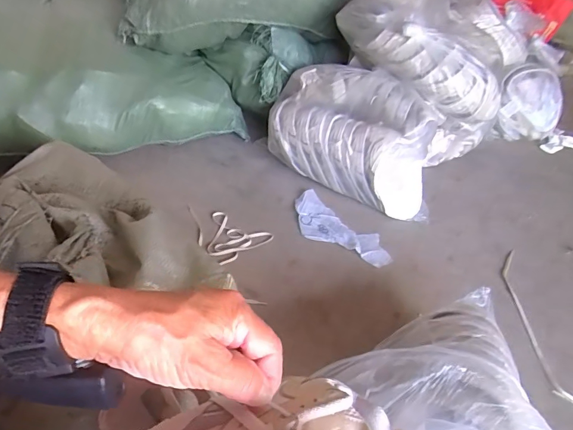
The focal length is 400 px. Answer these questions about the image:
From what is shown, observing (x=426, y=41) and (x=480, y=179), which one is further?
(x=480, y=179)

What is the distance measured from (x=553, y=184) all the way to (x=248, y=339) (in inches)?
47.86

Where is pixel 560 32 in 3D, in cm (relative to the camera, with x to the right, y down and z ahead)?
(107.4, -71.6, 157.0)

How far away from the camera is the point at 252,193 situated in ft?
3.70

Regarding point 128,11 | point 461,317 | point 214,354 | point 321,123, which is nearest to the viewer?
point 214,354

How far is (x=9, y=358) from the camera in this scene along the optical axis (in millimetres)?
209

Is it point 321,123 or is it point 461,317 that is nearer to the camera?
point 461,317

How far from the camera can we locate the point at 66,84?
3.508ft

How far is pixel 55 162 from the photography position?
80.4cm

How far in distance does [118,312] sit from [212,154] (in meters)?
1.07

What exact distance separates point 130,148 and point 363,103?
2.157 feet

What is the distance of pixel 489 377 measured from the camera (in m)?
0.52

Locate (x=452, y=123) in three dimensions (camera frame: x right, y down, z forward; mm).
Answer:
(444, -244, 1070)

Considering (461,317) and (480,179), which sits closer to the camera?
(461,317)

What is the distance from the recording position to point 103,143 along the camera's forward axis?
3.641 feet

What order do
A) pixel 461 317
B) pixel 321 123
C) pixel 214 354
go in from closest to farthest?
pixel 214 354 < pixel 461 317 < pixel 321 123

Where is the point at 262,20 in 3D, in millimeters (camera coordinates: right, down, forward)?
(-69, -570, 1173)

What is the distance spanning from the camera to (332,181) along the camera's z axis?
108.3 cm

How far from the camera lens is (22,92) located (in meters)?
1.05

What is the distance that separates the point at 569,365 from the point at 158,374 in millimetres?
816

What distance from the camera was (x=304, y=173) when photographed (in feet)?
3.72

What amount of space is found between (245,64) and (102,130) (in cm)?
45.5

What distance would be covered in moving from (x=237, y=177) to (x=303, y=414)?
967 mm
